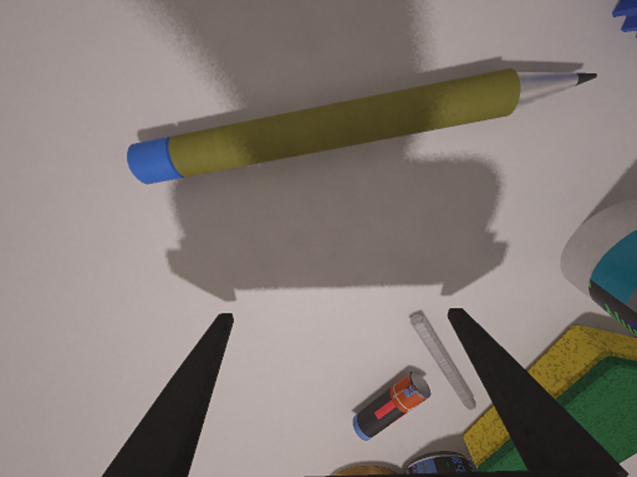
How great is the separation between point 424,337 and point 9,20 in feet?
0.600

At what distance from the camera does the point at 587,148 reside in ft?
0.334

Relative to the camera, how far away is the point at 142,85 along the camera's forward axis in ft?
0.292

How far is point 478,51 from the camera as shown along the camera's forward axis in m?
0.087

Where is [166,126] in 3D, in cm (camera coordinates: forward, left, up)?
(9.5, 5.0, 3.7)

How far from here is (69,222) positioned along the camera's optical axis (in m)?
0.111

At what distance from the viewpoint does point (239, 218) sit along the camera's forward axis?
0.367 feet

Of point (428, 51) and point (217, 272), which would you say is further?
point (217, 272)

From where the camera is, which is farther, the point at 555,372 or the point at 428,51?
the point at 555,372

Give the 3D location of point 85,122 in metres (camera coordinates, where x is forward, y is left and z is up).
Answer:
(0.094, 0.075, 0.038)

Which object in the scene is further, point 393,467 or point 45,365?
point 393,467

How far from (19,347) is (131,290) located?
0.074 meters

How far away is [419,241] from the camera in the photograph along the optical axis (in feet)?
0.391

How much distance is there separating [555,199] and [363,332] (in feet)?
0.320

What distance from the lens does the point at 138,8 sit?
80 millimetres

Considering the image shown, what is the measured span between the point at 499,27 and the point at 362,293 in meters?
0.104

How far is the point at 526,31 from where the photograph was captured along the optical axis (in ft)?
0.278
